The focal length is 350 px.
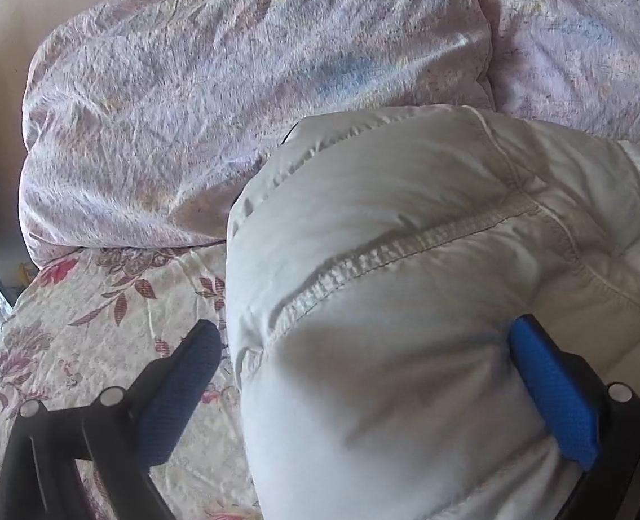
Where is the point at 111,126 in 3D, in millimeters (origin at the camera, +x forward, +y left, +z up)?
(317, 240, 140)

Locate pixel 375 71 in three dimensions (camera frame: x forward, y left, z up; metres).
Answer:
(0.263, -0.045, 0.161)

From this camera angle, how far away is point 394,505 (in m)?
0.077

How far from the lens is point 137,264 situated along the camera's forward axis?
0.336 meters

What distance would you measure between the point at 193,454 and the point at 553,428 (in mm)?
194

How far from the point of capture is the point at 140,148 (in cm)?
31.5

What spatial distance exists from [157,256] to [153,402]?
302mm

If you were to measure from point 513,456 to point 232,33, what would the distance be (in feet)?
1.188

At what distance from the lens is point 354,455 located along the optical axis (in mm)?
89

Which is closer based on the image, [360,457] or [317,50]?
[360,457]

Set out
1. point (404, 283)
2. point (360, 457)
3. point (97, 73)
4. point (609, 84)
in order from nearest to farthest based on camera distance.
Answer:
point (360, 457) < point (404, 283) < point (609, 84) < point (97, 73)

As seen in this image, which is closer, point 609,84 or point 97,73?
point 609,84

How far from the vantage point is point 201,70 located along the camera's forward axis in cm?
29.2

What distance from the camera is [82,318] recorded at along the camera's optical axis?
11.26 inches

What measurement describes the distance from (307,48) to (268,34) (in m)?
0.043

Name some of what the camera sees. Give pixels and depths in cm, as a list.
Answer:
- floral sheet [86,309]: 29.5 cm
- pale padded jacket [397,281]: 11.3 cm

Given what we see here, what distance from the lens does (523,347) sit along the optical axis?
3.73 inches

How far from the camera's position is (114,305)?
0.960ft
